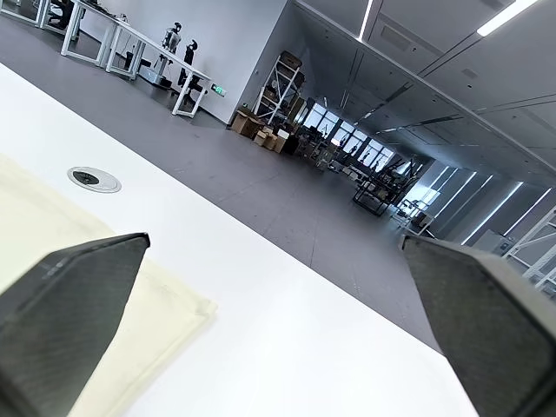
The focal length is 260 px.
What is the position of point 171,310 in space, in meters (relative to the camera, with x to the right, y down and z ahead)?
(-0.096, 0.079, 0.240)

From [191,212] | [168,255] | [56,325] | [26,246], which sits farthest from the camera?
[191,212]

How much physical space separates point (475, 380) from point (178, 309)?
0.233m

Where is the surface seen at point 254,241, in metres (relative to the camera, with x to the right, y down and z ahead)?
(-0.038, 0.030, 0.431)

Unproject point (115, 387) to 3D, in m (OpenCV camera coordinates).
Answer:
(-0.103, 0.105, 0.169)

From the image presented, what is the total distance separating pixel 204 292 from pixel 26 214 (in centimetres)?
17.9

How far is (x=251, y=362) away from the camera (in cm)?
24.0

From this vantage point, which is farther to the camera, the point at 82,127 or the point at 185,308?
the point at 82,127

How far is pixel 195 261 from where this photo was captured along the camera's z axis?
0.314m

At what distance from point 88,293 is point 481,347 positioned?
0.307ft

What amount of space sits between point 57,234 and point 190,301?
13.6 cm

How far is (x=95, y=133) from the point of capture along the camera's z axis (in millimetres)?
455

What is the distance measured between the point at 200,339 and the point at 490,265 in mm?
227

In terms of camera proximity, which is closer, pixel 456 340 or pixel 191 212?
pixel 456 340

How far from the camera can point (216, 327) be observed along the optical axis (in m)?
0.251

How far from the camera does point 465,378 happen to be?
0.066 m

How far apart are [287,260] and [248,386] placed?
9.20 inches

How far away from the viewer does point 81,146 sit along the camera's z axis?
0.394 m

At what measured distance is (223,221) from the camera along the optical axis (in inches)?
17.25

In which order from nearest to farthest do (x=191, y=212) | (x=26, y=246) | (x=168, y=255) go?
(x=26, y=246) → (x=168, y=255) → (x=191, y=212)

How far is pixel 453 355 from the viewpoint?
0.231 ft

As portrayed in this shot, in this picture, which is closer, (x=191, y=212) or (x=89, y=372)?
(x=89, y=372)

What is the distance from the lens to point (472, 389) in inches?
2.49
